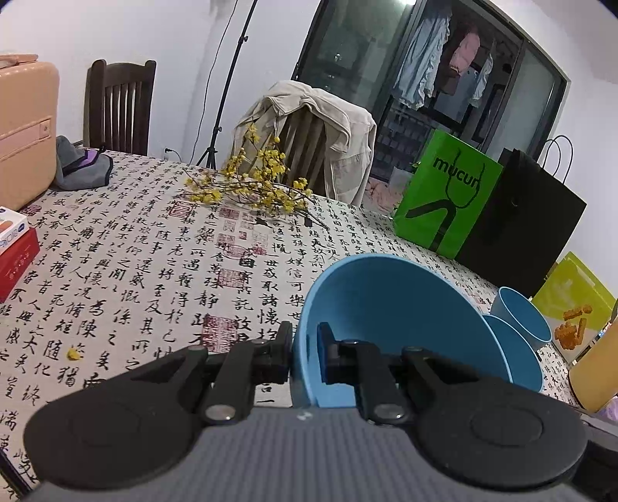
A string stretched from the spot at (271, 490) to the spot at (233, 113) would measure 1.87 meters.
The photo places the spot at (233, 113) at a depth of 1.60 meters.
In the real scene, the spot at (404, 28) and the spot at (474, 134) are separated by 2.22 meters, point to point.
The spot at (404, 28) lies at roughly 1.53 meters from the camera.
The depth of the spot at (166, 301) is 0.31 meters.
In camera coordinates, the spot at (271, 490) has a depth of 0.04 meters.
